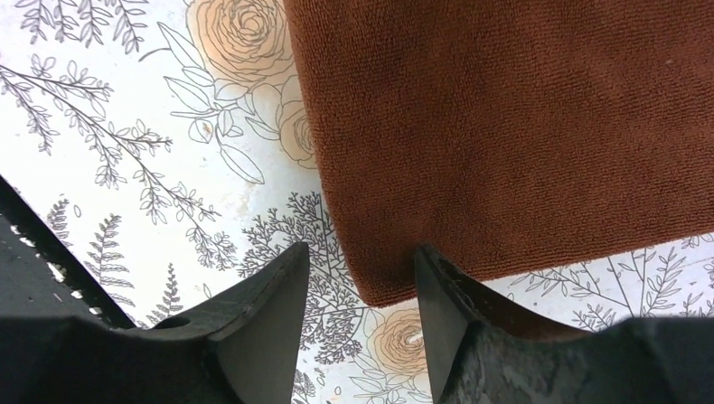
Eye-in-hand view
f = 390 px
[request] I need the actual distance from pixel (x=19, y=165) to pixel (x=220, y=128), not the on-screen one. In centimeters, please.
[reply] 7.9cm.
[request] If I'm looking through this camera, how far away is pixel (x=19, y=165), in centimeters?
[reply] 15.0cm.
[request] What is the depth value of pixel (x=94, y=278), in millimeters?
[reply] 169mm.
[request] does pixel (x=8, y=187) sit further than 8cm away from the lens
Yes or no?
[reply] Yes.
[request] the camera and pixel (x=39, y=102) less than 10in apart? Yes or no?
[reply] Yes.
